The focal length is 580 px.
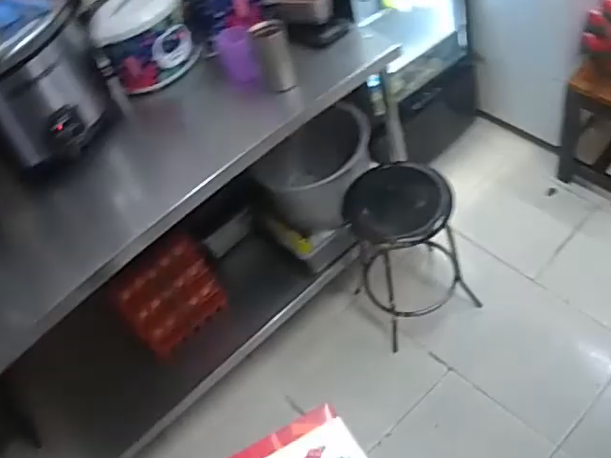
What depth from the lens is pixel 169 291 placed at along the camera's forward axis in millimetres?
1597

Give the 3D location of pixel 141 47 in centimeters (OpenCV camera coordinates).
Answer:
(-44.4, -45.9, 142.7)

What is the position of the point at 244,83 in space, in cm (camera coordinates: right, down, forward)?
(-16.3, -36.9, 146.2)

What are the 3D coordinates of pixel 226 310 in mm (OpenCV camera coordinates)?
(-254, 253, 1818)

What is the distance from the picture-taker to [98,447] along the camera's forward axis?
1.733 metres

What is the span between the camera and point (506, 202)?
1895 mm

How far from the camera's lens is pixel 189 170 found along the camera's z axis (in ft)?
4.974

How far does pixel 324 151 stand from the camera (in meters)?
1.762

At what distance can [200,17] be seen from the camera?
145.5 centimetres

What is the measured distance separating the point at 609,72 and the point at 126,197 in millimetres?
1442

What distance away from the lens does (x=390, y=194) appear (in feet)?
4.914

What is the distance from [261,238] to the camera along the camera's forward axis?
1.848 metres

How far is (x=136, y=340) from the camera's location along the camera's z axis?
171.0 cm
